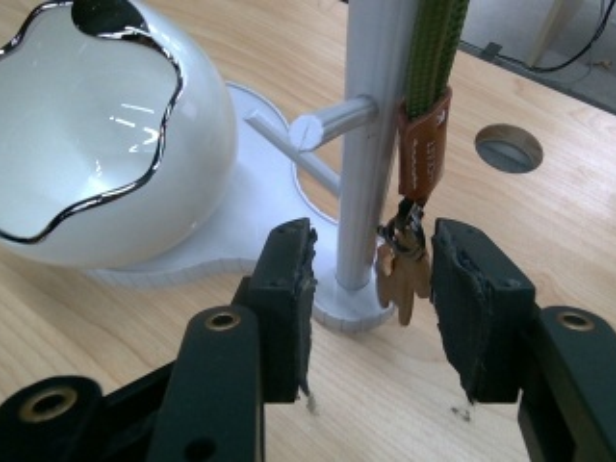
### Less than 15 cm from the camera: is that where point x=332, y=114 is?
yes

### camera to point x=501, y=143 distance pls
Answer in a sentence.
I'd estimate 30.9 cm.

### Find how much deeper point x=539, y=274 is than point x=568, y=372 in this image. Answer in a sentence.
I'd say 18.6 cm.

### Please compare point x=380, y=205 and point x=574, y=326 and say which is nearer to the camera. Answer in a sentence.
Point x=574, y=326 is in front.

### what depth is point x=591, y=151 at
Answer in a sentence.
The camera is 29.0 cm from point x=591, y=151.

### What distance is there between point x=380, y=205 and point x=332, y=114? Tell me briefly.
roughly 8.6 cm

